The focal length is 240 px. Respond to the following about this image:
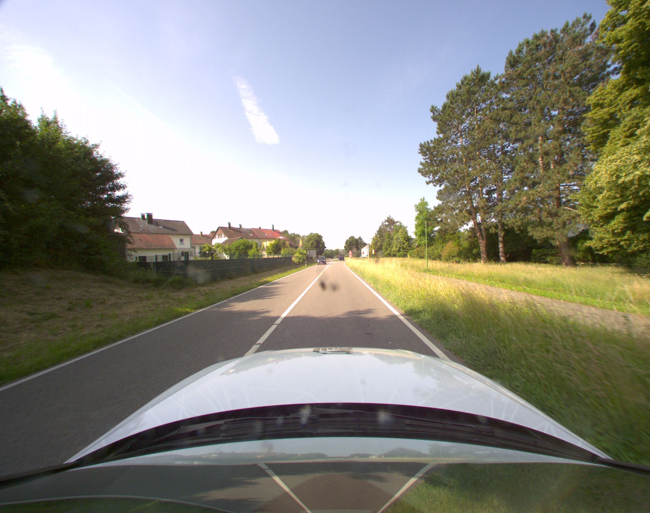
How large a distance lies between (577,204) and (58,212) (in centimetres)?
2468

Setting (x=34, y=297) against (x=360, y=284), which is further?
(x=360, y=284)

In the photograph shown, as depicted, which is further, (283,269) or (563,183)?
(283,269)

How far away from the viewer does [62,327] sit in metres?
5.85

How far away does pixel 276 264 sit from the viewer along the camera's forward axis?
101ft

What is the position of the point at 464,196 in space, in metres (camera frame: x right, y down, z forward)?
(14.73, -6.30, 26.55)

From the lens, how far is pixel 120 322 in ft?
21.0

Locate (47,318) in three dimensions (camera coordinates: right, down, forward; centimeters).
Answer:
(-754, 169, 650)

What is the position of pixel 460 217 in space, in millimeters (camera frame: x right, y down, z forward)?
(12968, -3722, 24193)

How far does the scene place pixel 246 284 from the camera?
15225mm

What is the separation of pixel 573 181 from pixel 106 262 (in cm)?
2988

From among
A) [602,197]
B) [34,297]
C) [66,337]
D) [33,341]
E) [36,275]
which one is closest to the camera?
[33,341]

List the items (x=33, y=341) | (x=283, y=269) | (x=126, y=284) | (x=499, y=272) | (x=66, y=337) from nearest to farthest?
(x=33, y=341)
(x=66, y=337)
(x=126, y=284)
(x=499, y=272)
(x=283, y=269)

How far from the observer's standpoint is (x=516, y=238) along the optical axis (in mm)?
29437

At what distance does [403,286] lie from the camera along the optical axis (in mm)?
7699

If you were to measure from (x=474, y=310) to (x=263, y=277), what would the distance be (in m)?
18.8

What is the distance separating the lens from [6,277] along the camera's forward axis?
7.48 m

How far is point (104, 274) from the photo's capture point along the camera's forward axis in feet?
37.9

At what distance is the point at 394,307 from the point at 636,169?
32.2ft

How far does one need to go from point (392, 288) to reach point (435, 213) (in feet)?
70.5

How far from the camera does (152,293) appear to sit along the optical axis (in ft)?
34.3

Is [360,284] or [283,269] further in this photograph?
[283,269]

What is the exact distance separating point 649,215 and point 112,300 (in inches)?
751
